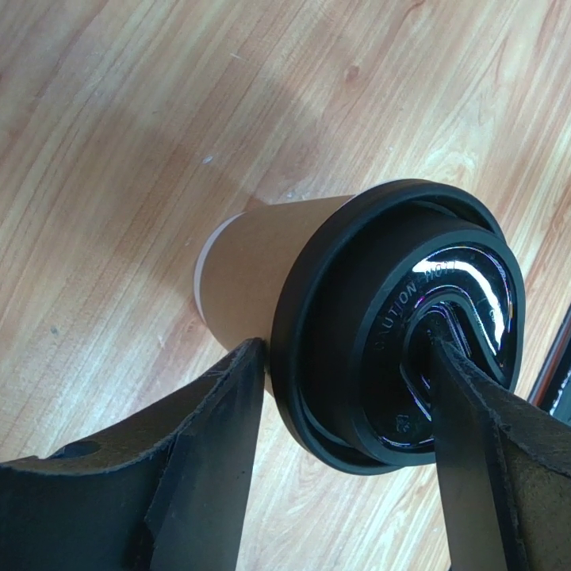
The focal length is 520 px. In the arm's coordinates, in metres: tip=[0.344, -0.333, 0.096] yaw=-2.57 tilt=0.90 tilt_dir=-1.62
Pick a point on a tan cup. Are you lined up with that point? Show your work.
Tan cup: at (251, 251)
Spot straight below the gripper: (345, 355)
Offset right in the image ≈ -0.012 m
Offset up in the image ≈ 0.028 m
Image right, in the arm's axes = (cos(yaw), sin(yaw)) = (cos(-2.57), sin(-2.57)) = (-0.841, -0.541)
Image up, in the arm's axes = (-sin(yaw), cos(yaw)) = (0.541, -0.841)
Move = offset right · image right + offset up · image up = -0.012 · (-0.841, -0.541) + 0.028 · (0.541, -0.841) = (0.025, -0.017) m
Goal = tip + move = (0.344, -0.333) + (0.025, -0.017) = (0.369, -0.350) m
Length of the move = √(0.025² + (-0.017)²) = 0.030 m
Lined up (within 0.02 m)? 0.030 ≥ 0.02, so no
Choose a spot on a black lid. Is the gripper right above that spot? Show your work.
Black lid: at (406, 262)
Spot straight below the gripper: (345, 355)
Offset right in the image ≈ 0.001 m
Offset up in the image ≈ 0.029 m
Image right, in the arm's axes = (cos(yaw), sin(yaw)) = (cos(-2.57), sin(-2.57)) = (-0.841, -0.541)
Image up, in the arm's axes = (-sin(yaw), cos(yaw)) = (0.541, -0.841)
Move = offset right · image right + offset up · image up = 0.001 · (-0.841, -0.541) + 0.029 · (0.541, -0.841) = (0.015, -0.025) m
Goal = tip + move = (0.344, -0.333) + (0.015, -0.025) = (0.359, -0.358) m
Length of the move = √(0.015² + (-0.025)²) = 0.029 m
Lined up (within 0.02 m)? 0.029 ≥ 0.02, so no
